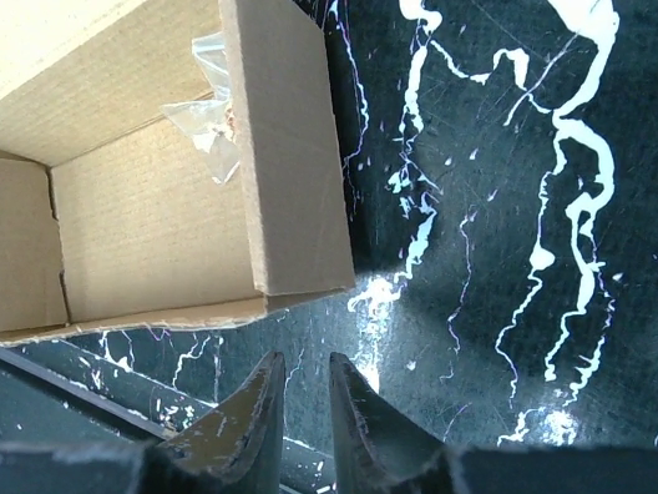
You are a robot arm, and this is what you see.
**From the jaws, how far left or right is the box at 91,223? (Unit: cm) Count left as positive.**
+11.1

**how far till the fingertips are even with the box at 91,223
(Unit: cm)**
11.1

